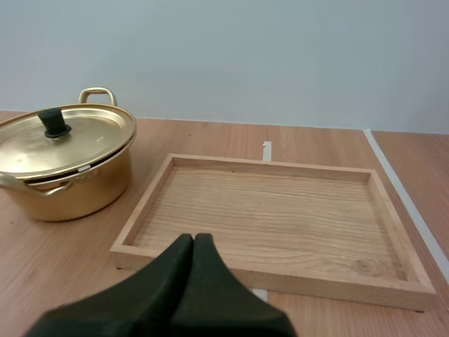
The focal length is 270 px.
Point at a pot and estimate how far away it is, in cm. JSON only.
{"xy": [66, 161], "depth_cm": 26.2}
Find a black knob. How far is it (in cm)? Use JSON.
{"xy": [52, 119], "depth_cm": 28.6}
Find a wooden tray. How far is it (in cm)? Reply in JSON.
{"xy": [307, 229], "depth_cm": 27.1}
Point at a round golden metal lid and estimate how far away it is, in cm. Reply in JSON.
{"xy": [103, 128], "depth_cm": 32.3}
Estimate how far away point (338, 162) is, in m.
0.38
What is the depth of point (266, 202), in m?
0.30
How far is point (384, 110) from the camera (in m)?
0.43
